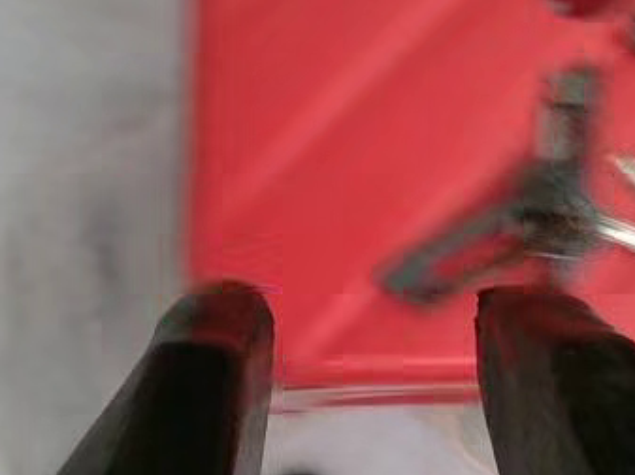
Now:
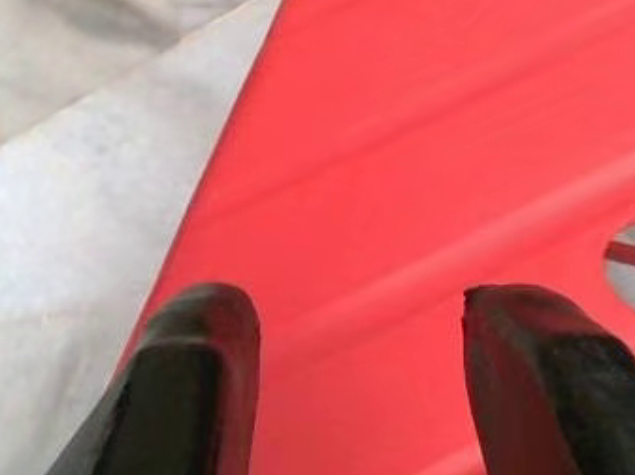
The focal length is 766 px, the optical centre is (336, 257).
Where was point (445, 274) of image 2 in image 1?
[416, 32]
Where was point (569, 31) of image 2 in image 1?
out of view
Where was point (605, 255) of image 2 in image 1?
out of view
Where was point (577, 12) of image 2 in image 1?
out of view
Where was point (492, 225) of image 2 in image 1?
out of view
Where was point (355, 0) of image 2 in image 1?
out of view
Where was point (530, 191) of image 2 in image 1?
out of view
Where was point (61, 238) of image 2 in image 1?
out of view
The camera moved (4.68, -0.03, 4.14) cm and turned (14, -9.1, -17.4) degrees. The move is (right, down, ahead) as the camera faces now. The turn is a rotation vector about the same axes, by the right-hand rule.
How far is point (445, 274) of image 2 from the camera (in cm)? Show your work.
In image 1: (416, 32)
Lens distortion: small
With the camera's turn undone = (416, 32) rotated by (-14, 9.1, 17.4) degrees = (572, 271)
Disparity in x = 572 − 445 = 127 px
Pixels from centre = 572 − 336 = 236 px
Depth = (focal length × move right − pixels from centre × move ahead) ÷ disparity = (766 × 4.68 − 236 × 4.14) ÷ 127 = (3584.88 − 977.04) ÷ 127 = 2607.84 ÷ 127 = 20.5 cm
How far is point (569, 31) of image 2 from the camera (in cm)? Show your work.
In image 1: out of view, so can't triangulate
Depth ≈ 22.9 cm
